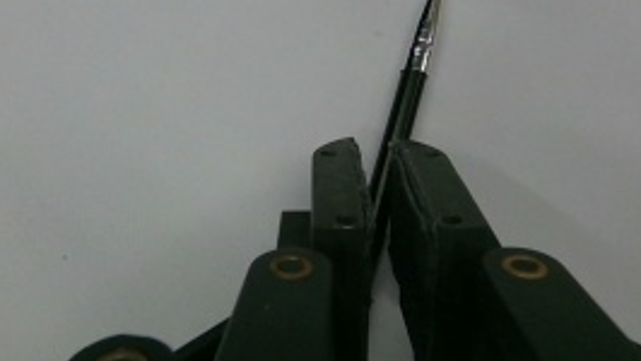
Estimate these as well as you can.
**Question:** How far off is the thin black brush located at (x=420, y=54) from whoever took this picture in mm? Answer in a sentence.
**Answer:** Seen from the camera, the thin black brush located at (x=420, y=54) lies at a depth of 122 millimeters.

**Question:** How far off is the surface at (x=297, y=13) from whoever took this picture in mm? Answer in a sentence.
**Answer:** Seen from the camera, the surface at (x=297, y=13) lies at a depth of 127 millimeters.

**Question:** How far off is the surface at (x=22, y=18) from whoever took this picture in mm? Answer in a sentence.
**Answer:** Seen from the camera, the surface at (x=22, y=18) lies at a depth of 129 millimeters.

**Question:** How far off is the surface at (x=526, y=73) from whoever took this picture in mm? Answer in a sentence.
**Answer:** Seen from the camera, the surface at (x=526, y=73) lies at a depth of 121 millimeters.

